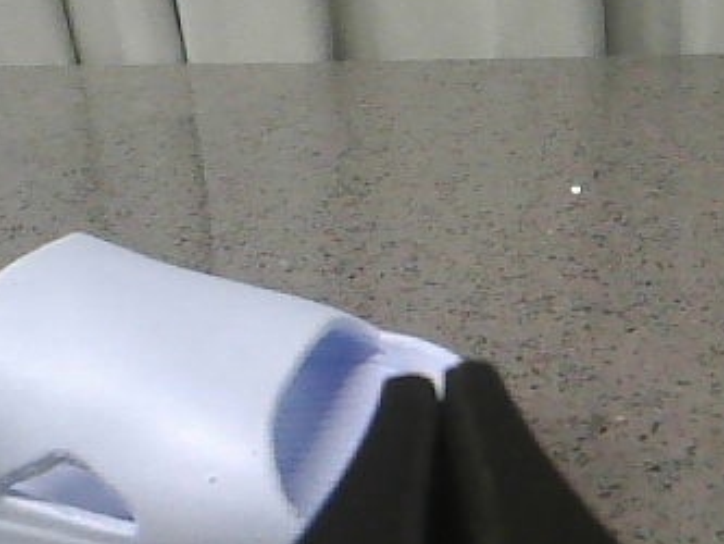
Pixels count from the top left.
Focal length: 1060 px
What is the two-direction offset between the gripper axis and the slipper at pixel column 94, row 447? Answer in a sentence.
The gripper should go 7.4 centimetres left and 6.7 centimetres down.
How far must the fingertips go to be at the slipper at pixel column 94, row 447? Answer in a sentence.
The gap is 13.7 centimetres.
